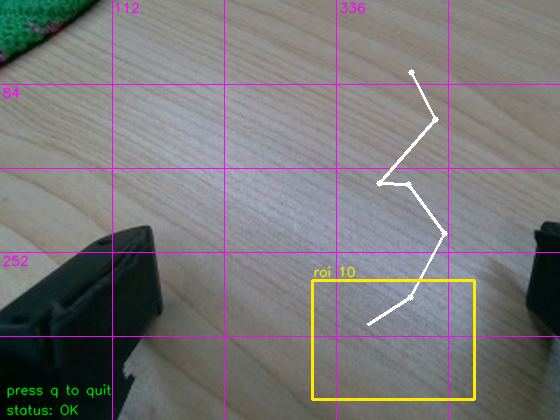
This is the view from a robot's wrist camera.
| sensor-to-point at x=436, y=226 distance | 10 cm |
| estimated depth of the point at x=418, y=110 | 12 cm |
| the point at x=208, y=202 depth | 11 cm |
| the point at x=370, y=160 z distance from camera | 12 cm |
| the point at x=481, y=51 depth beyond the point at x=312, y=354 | 4 cm |
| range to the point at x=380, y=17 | 14 cm |
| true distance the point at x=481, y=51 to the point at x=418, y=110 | 4 cm |
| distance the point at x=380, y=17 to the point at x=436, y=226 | 9 cm |
